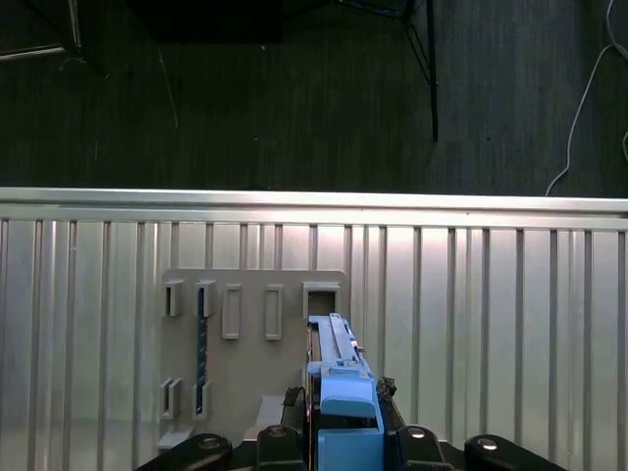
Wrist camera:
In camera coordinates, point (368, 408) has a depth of 122 mm.
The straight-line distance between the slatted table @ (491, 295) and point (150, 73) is 1230 mm.
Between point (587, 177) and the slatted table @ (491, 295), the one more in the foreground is the slatted table @ (491, 295).
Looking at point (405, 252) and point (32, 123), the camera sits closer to point (405, 252).
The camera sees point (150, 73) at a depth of 1234 mm.
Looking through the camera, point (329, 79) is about 1225 mm away.
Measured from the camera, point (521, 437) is 439 mm away.
